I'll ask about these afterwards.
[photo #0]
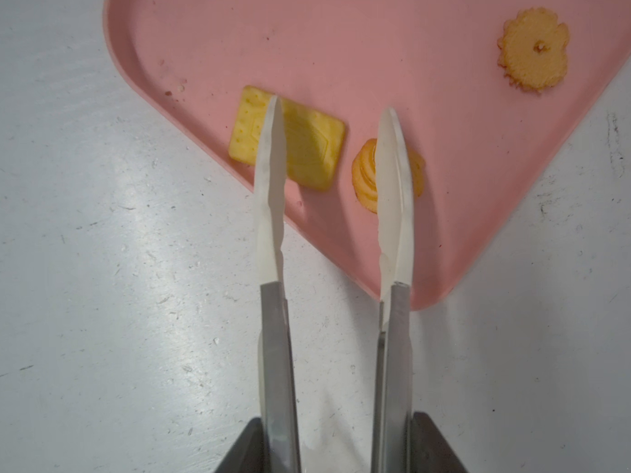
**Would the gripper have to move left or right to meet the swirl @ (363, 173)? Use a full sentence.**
Compared with the jaws, the swirl @ (363, 173) is off to the right.

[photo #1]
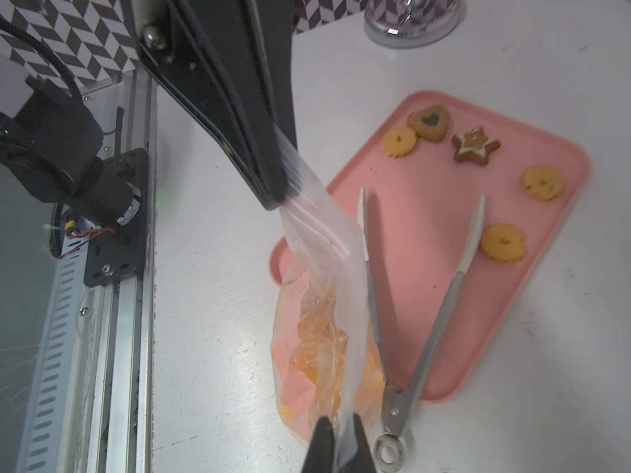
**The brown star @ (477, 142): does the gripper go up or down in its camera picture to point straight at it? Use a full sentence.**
For the fingers to point right at the brown star @ (477, 142), the wrist-cam view says move up.

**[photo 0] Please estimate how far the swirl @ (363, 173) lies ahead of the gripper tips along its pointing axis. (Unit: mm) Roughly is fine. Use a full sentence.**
In the gripper's forward direction, the gap from the tips to the swirl @ (363, 173) measures 105mm.

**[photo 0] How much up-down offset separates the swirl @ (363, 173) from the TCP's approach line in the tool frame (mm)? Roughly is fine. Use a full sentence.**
To line the gripper up with the swirl @ (363, 173) in its own frame, it must move 53mm up.

